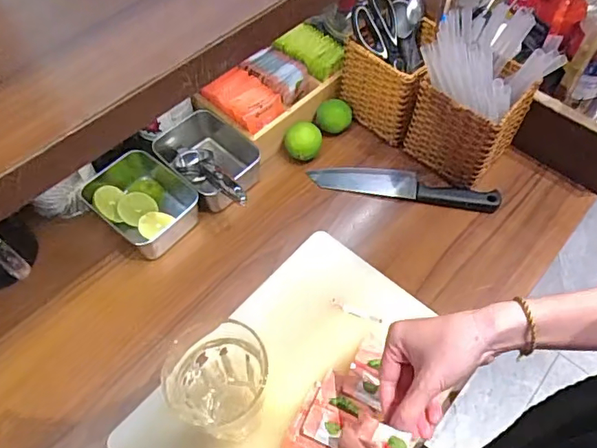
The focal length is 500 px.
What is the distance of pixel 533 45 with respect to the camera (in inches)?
30.77

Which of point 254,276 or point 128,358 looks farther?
point 254,276

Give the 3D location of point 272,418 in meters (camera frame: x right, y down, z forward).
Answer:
(-0.027, 0.209, 0.558)

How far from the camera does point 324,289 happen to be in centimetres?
62.6

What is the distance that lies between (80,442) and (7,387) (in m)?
0.110

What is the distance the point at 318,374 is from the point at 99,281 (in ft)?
0.974

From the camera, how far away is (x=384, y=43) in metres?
0.685

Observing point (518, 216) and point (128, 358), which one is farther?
point (518, 216)

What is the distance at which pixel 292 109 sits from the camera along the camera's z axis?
71.8 cm

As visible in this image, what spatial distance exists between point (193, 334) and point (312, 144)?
0.302 meters

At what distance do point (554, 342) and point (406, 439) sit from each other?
0.465 ft

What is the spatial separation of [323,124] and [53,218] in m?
0.395

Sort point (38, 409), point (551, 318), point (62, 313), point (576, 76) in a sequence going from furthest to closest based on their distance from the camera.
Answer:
1. point (576, 76)
2. point (62, 313)
3. point (38, 409)
4. point (551, 318)

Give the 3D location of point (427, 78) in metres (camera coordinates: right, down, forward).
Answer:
(0.167, -0.189, 0.629)

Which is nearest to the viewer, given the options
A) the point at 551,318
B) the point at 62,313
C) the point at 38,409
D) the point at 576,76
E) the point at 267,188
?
the point at 551,318

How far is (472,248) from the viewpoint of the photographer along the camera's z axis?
66.7 centimetres

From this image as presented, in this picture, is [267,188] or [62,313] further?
[267,188]

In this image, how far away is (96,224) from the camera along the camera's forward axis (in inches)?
27.73

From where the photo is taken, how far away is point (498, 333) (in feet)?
1.295

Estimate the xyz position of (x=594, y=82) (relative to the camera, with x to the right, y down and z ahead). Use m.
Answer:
(0.485, -0.232, 0.787)

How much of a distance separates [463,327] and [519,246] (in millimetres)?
314

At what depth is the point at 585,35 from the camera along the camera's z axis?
74.7 centimetres

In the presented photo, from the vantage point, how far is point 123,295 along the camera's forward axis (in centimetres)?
63.6
